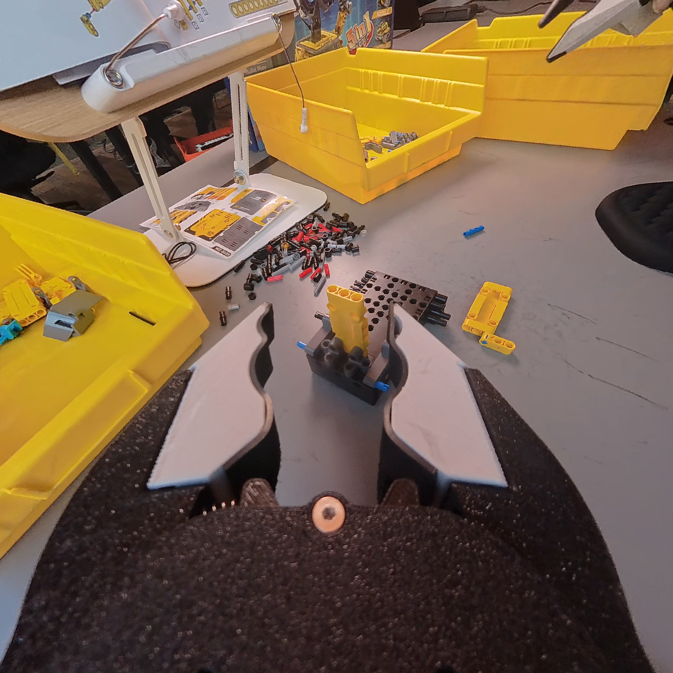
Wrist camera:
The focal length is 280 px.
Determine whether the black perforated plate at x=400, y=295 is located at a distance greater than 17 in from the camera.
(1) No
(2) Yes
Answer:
(1)
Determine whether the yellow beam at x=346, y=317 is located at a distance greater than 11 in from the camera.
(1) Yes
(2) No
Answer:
(2)
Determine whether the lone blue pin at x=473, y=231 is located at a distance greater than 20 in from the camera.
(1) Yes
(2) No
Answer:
(2)
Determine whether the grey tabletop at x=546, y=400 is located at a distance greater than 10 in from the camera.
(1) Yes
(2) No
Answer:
(2)
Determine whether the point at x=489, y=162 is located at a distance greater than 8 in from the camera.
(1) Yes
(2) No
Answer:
(1)
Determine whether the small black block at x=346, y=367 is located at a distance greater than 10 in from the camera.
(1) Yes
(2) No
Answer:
(2)
